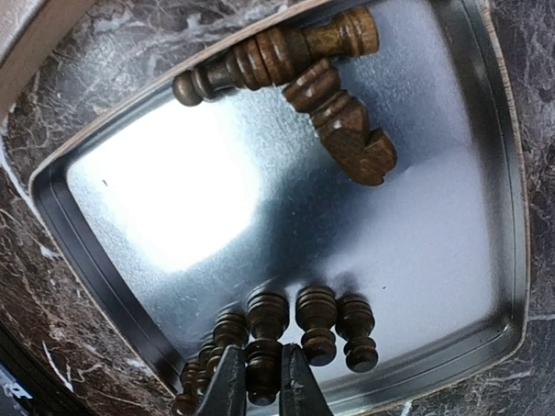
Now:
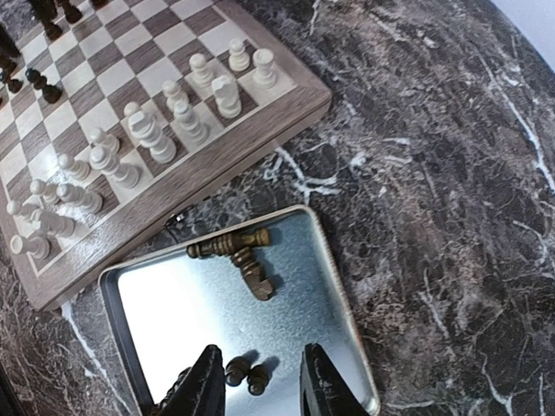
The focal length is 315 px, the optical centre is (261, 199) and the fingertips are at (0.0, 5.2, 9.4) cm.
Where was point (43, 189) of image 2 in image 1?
out of view
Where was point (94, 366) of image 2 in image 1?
[51, 240]
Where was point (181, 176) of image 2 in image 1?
out of view
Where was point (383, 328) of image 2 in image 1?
out of view
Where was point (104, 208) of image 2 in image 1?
out of view
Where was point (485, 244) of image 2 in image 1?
out of view
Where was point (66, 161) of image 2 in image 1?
out of view
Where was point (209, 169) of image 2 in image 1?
out of view
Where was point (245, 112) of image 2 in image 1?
out of view
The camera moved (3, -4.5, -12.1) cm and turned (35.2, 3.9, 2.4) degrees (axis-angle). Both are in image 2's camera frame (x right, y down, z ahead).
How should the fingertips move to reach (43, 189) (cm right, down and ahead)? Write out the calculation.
In image 1: out of view, so can't triangulate
Depth by eye ≈ 19.1 cm
Right of the camera ≈ -15.8 cm
Down from the camera ≈ -0.7 cm
Offset = (right, down, depth) - fingertips = (-15.8, -0.7, 19.1) - (0.0, 5.2, 9.4) = (-15.8, -5.9, 9.7) cm
Between the fingers? no
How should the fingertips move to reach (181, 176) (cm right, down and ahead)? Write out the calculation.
In image 1: out of view, so can't triangulate
Depth by eye ≈ 21.2 cm
Right of the camera = (x - centre x) · depth / focal length = (181 - 261) · 21.2 / 315 = -5.4 cm
Down from the camera = (y - centre y) · depth / focal length = (176 - 199) · 21.2 / 315 = -1.5 cm
Offset = (right, down, depth) - fingertips = (-5.4, -1.5, 21.2) - (0.0, 5.2, 9.4) = (-5.4, -6.7, 11.8) cm
Between the fingers? no
